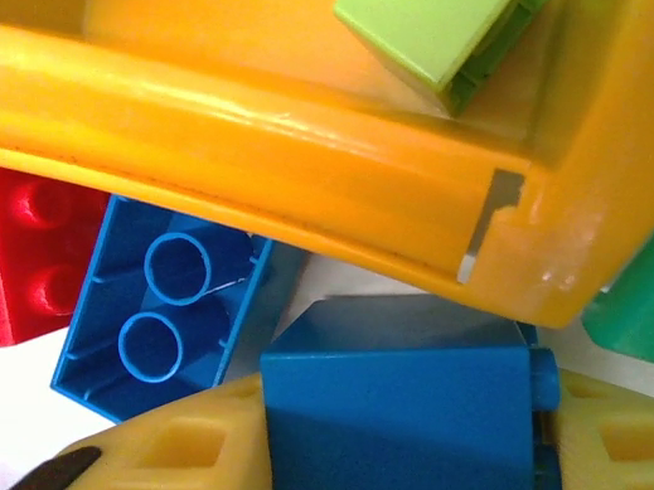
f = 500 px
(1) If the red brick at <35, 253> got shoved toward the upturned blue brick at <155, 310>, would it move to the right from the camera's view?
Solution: yes
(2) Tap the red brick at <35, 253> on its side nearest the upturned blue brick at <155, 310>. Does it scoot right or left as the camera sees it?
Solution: left
